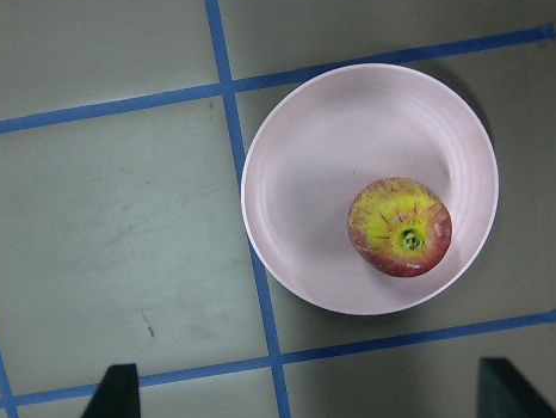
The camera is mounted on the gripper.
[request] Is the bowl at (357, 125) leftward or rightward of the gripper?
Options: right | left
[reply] right
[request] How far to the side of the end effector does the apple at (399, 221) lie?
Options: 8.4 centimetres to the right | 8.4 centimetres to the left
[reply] 8.4 centimetres to the right
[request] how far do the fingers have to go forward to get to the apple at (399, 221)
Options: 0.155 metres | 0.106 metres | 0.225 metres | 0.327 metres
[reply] 0.225 metres
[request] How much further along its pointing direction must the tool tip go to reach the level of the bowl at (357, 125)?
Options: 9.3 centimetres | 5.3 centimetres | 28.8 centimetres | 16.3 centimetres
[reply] 28.8 centimetres
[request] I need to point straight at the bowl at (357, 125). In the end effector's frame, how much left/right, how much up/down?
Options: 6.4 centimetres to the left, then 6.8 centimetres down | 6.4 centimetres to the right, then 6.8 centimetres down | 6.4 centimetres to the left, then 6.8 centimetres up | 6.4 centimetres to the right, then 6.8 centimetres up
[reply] 6.4 centimetres to the right, then 6.8 centimetres up
